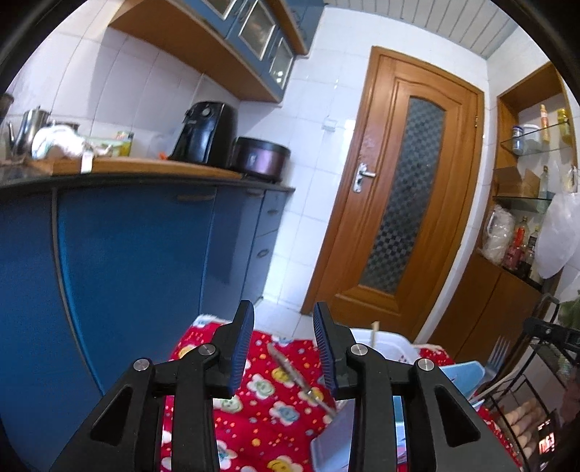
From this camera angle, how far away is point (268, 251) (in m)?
1.354

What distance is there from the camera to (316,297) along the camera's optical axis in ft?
4.817

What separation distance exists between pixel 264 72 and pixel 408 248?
130.9 centimetres

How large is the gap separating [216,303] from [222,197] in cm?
44.6

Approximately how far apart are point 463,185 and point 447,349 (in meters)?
0.998

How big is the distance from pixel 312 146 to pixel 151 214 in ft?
3.658

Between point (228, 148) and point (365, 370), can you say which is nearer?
point (365, 370)

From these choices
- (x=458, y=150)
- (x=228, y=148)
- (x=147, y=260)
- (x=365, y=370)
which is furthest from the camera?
(x=458, y=150)

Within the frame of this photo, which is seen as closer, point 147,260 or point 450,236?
point 147,260

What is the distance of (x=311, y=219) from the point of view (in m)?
1.374

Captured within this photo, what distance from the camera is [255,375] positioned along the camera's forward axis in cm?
29.1

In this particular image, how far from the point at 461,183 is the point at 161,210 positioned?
1.539 metres

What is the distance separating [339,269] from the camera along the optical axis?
1.387 meters

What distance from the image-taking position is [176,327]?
624 millimetres

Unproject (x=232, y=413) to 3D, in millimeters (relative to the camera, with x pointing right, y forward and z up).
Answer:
(-66, 217, -202)

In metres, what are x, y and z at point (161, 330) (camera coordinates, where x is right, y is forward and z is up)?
(-0.359, 0.548, -0.235)

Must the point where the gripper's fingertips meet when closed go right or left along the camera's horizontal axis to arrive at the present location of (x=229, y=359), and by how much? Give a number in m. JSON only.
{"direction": "left", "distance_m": 0.020}

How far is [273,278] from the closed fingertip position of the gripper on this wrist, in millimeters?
1411

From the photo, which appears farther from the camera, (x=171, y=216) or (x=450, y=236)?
(x=450, y=236)

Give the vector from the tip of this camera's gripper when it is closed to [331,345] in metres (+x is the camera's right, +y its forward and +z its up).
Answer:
(0.018, -0.049, -0.003)

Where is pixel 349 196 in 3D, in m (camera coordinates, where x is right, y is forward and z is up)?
(0.381, 1.272, 0.308)

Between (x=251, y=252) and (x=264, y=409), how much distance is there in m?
0.876

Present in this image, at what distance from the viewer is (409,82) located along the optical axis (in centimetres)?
97.9

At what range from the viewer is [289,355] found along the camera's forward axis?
34.4 centimetres

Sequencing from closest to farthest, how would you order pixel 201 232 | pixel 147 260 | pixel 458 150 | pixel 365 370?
pixel 365 370, pixel 147 260, pixel 201 232, pixel 458 150

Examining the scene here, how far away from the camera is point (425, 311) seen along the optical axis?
126.7 centimetres

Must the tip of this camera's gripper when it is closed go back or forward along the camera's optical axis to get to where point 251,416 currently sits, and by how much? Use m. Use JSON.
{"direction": "forward", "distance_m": 0.088}
